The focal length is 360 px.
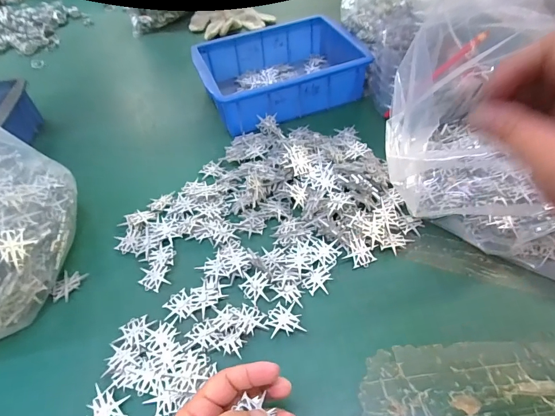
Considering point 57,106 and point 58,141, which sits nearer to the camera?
point 58,141

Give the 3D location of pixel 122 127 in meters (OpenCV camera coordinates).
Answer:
(-0.257, -0.134, 0.600)

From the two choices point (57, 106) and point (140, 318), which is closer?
point (140, 318)

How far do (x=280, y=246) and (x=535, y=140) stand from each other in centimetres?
26.3

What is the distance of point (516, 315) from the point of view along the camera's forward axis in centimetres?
33.2

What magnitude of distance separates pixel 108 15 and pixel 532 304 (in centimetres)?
97.6

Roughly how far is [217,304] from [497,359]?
26.3cm

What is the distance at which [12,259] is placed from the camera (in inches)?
12.91

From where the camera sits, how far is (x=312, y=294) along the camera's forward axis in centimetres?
36.0

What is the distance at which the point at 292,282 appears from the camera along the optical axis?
0.368 m

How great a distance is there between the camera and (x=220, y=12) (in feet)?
2.582

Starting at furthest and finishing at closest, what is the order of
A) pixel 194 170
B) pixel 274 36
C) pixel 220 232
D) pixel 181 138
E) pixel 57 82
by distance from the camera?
pixel 57 82 > pixel 274 36 > pixel 181 138 > pixel 194 170 > pixel 220 232

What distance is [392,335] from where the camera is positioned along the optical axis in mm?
335

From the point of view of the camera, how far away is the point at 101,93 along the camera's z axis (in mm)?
677

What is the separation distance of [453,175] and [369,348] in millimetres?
213

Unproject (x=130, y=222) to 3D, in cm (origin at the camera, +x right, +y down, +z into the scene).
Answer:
(-17.8, 1.8, 43.4)

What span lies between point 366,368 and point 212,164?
12.78 inches

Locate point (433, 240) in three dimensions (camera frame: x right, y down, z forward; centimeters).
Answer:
(17.3, 3.7, 39.3)

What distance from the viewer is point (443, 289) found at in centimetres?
35.5

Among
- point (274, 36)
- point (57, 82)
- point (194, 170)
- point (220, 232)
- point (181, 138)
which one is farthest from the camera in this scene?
point (57, 82)

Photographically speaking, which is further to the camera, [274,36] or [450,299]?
[274,36]

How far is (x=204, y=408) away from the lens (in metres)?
0.248

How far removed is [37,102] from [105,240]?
38.5 centimetres
